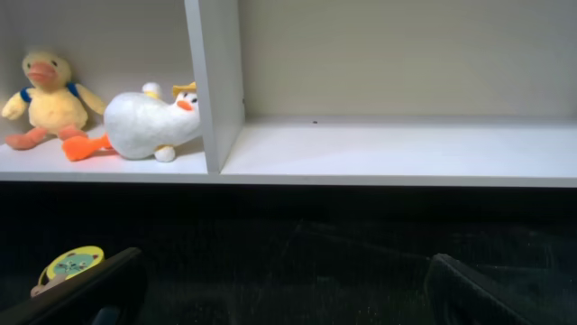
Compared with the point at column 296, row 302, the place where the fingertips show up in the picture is higher.
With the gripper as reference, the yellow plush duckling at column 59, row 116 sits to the left.
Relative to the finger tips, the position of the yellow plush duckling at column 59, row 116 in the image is higher.
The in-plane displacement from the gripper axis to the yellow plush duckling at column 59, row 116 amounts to 31.2 cm to the left and 5.4 cm down.
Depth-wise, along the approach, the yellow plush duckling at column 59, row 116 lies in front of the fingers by 29.8 cm.
